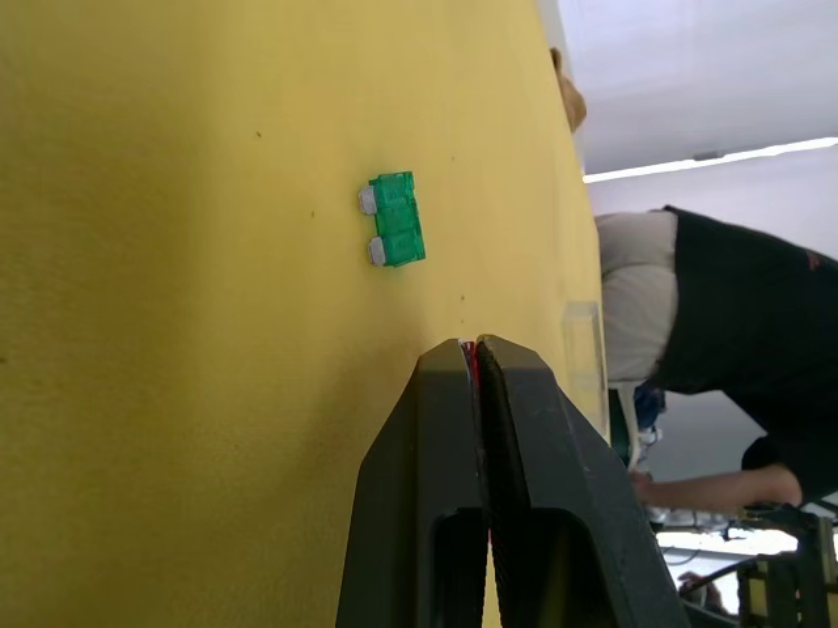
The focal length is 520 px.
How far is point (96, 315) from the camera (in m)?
0.062
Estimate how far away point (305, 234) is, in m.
0.101
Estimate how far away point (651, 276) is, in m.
0.896
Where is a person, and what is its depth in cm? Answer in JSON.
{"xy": [715, 327], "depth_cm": 89.7}
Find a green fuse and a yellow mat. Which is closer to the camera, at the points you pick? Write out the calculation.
Green fuse: pixel (394, 219), depth ≈ 11.9 cm
Yellow mat: pixel (198, 327), depth ≈ 7.4 cm
Depths: 7.4 < 11.9
Closer to the camera: yellow mat
